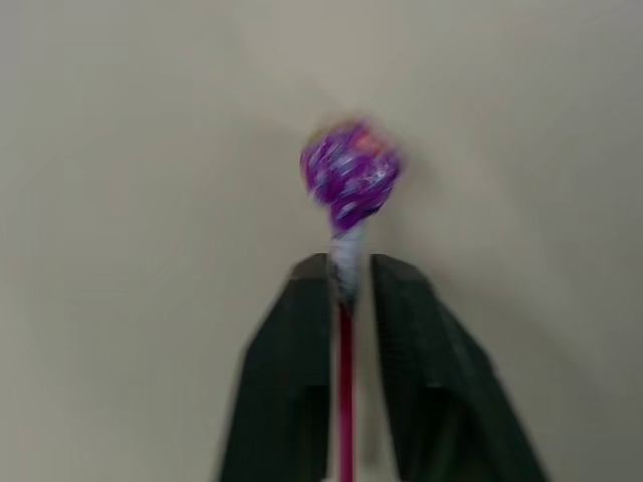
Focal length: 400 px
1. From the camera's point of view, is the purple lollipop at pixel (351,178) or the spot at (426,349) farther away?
the purple lollipop at pixel (351,178)
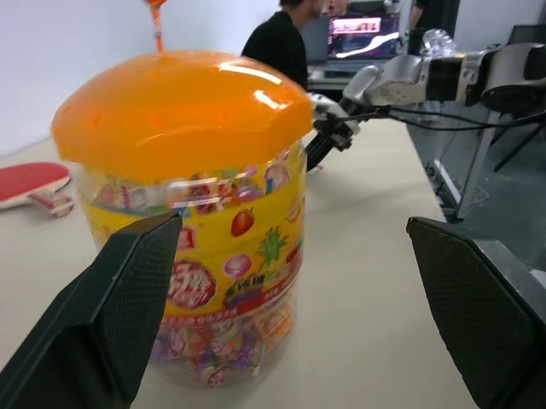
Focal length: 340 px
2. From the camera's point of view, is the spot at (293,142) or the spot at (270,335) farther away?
the spot at (270,335)
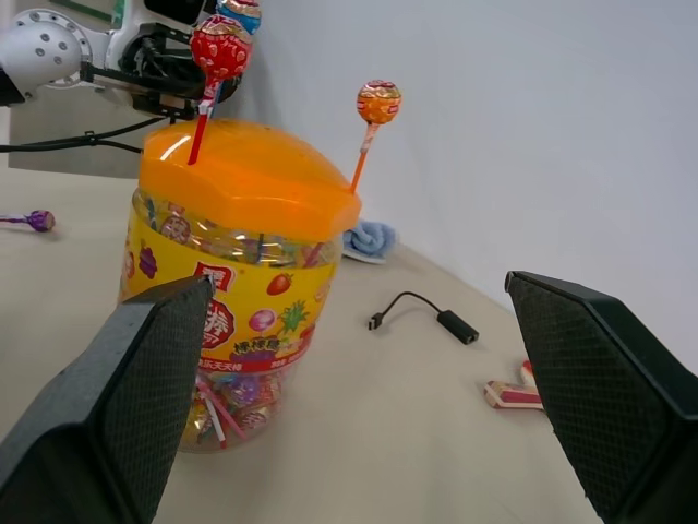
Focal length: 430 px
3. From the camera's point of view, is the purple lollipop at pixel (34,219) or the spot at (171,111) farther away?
the purple lollipop at pixel (34,219)
